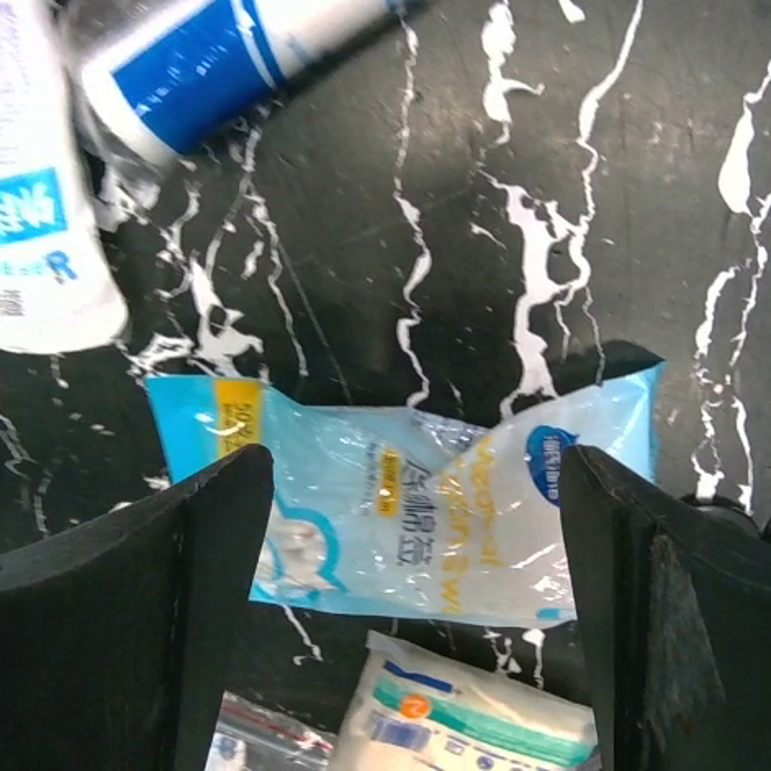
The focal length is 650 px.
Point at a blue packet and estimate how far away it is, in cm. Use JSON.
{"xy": [410, 513], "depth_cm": 19.2}
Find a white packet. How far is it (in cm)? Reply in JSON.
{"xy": [17, 275], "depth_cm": 17.8}
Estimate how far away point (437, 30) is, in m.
0.170
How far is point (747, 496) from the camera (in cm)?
20.8
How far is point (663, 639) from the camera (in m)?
0.083
